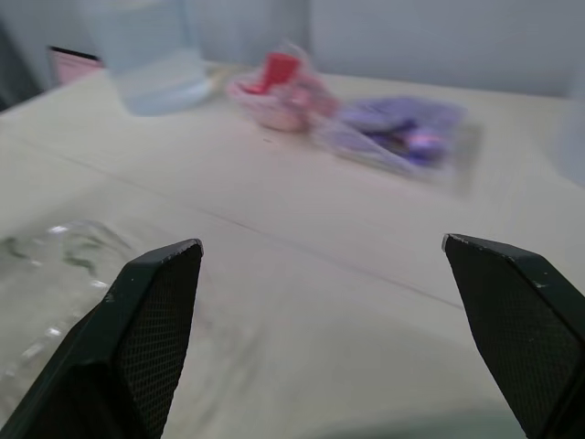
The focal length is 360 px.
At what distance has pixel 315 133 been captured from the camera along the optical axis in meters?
0.515

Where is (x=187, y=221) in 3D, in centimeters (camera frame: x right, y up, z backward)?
(-12.1, 0.0, -40.8)

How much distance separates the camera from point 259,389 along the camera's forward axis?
0.848 feet

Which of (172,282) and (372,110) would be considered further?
(372,110)

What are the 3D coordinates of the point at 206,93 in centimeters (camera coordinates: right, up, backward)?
(-16.6, 24.0, -67.2)

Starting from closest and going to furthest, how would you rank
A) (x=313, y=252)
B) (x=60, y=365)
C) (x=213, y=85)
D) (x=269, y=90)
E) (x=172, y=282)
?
1. (x=60, y=365)
2. (x=172, y=282)
3. (x=313, y=252)
4. (x=269, y=90)
5. (x=213, y=85)

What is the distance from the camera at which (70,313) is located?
33.3 cm

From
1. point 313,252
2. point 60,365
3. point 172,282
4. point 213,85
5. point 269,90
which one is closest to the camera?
point 60,365

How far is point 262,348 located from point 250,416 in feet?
0.163

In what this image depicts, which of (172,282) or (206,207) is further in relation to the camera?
(206,207)

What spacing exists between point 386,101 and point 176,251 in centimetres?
41.9

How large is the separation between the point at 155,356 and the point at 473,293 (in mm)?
74

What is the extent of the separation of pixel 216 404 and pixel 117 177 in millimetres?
365

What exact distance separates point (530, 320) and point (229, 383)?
0.790 feet

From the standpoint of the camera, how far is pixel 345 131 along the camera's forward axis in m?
0.435

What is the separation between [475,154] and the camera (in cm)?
42.0

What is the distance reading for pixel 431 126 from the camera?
0.408m

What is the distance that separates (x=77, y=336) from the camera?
5.8 cm

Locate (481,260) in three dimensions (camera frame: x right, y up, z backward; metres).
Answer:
(0.044, -0.009, -0.084)

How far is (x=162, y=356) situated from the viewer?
70 millimetres

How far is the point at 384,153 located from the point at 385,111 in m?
0.060

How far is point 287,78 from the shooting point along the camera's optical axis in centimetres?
46.4

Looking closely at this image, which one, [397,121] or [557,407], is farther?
[397,121]
